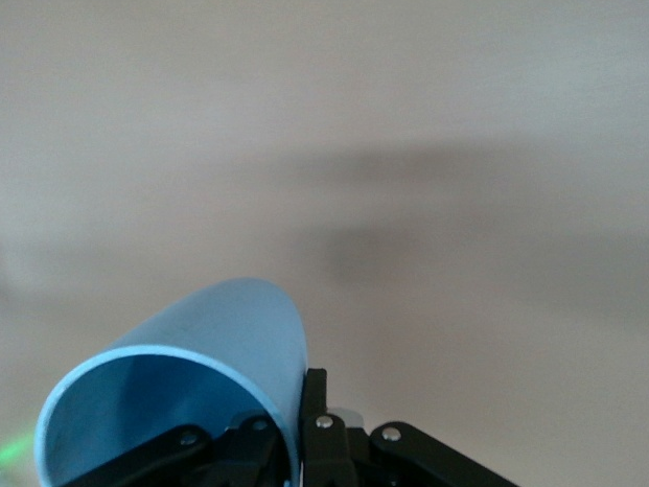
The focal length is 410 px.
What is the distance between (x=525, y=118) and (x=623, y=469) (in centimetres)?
30.1

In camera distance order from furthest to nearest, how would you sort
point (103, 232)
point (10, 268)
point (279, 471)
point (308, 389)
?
point (10, 268)
point (103, 232)
point (308, 389)
point (279, 471)

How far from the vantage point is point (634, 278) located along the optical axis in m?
0.295

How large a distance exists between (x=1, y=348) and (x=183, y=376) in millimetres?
741

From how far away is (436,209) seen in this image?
34.2 cm

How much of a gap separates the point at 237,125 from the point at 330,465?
0.361m

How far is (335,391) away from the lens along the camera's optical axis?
0.435 meters

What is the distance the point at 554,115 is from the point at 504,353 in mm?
199

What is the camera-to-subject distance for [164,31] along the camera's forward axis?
40.5 cm

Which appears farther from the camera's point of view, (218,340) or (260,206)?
(260,206)

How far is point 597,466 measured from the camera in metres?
0.341

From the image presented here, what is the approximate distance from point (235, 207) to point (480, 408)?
31.0 cm

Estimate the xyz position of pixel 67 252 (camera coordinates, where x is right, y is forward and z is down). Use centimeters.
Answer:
(-35.9, 56.4, 1.2)

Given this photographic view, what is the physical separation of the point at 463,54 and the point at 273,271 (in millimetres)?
266

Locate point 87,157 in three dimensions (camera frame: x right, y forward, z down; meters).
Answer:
(-0.293, 0.499, -0.107)

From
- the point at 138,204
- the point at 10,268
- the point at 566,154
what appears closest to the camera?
the point at 566,154

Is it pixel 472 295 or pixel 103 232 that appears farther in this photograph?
pixel 103 232

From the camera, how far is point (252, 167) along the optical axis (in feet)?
1.328

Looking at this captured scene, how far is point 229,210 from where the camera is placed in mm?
431

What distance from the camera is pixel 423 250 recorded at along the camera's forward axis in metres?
0.355

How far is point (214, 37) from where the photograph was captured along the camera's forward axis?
38.3cm

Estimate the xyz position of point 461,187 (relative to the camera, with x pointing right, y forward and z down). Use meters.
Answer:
(0.112, 0.329, -0.046)
